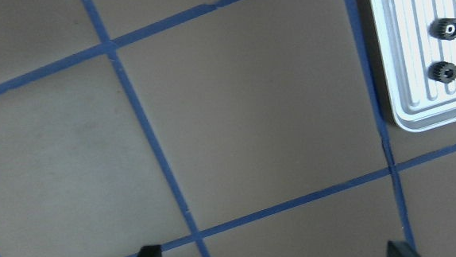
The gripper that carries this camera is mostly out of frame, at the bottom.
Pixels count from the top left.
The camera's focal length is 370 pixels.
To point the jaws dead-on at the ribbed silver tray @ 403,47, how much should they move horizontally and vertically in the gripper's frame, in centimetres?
The gripper should go 15.1 cm to the right and 10.6 cm up.

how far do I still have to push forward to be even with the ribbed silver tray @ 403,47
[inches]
9.2 in more.

